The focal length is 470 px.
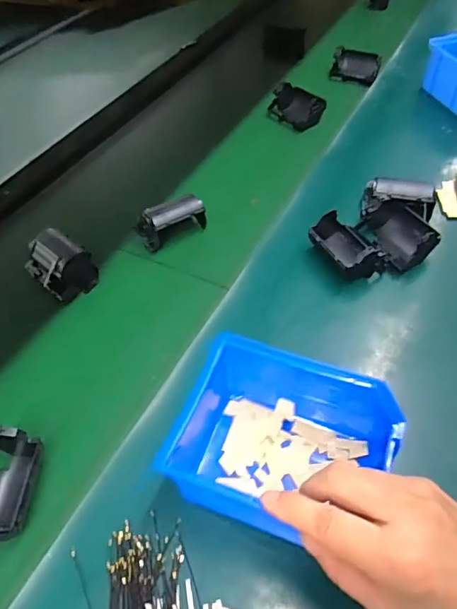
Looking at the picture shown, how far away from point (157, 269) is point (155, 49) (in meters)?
0.77

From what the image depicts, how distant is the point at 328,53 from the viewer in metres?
0.79

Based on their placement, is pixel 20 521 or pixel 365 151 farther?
pixel 365 151

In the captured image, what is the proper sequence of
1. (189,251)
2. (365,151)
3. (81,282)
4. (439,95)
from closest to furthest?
(81,282), (189,251), (365,151), (439,95)

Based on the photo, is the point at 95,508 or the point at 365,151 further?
the point at 365,151

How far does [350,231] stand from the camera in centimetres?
49.5

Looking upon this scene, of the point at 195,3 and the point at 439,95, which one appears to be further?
the point at 195,3

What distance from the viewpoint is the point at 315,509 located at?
0.779ft

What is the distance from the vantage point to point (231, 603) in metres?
0.30

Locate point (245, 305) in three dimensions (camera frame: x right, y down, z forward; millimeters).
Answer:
(16, 1, 446)

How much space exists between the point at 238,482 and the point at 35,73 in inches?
34.79

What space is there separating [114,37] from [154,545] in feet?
3.25

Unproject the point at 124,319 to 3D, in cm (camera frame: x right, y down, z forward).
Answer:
(-9.9, 1.4, 44.8)

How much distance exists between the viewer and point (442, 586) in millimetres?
210

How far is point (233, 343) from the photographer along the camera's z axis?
0.34 meters

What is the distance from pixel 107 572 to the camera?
304mm

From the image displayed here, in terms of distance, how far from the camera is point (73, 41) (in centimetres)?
92.7

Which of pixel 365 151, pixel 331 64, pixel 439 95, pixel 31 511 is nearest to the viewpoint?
pixel 31 511

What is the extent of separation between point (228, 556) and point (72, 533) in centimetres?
10.7

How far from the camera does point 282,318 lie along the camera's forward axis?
0.45 meters

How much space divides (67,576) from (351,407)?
0.22 meters

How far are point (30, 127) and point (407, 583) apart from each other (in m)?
0.97

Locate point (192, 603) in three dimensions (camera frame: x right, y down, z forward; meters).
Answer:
(-0.022, 0.187, 0.295)
